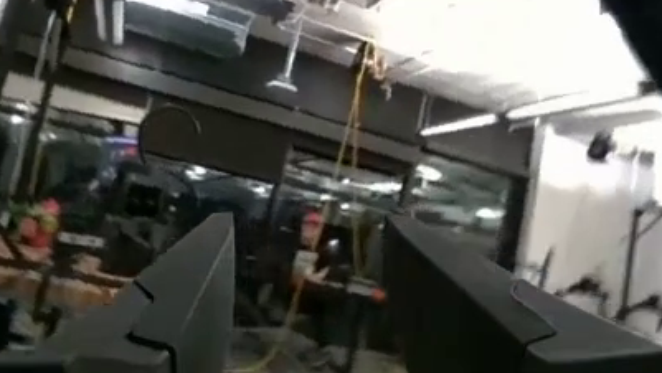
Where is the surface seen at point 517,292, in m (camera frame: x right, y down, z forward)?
(0.024, 0.014, 0.075)

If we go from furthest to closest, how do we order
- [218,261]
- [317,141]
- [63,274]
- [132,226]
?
[317,141] → [63,274] → [132,226] → [218,261]

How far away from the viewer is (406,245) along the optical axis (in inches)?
3.67

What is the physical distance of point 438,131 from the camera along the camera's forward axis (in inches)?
192.08

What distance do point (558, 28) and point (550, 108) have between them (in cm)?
90.8

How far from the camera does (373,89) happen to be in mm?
4634

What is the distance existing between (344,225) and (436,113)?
1.35 m

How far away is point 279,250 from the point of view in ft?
14.01

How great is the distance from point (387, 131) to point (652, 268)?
83.91 inches

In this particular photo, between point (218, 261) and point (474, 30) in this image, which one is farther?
point (474, 30)

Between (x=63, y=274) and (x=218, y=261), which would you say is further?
(x=63, y=274)

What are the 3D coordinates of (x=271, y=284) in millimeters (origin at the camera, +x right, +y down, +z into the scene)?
(-475, 763, 4242)

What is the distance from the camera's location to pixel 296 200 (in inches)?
170.00

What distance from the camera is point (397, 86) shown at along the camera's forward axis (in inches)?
186.71

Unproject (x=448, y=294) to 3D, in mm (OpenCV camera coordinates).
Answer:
(16, 15, 79)

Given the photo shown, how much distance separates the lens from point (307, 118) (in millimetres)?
4347

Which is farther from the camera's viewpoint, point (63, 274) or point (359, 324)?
point (359, 324)

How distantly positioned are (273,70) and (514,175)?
8.149 feet

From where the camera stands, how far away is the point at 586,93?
4209 millimetres

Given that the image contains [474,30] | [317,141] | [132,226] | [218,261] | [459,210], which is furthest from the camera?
[459,210]

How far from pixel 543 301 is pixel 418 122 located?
4835 mm

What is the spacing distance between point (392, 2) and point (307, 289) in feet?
7.43

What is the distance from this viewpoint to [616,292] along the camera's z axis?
13.568 feet
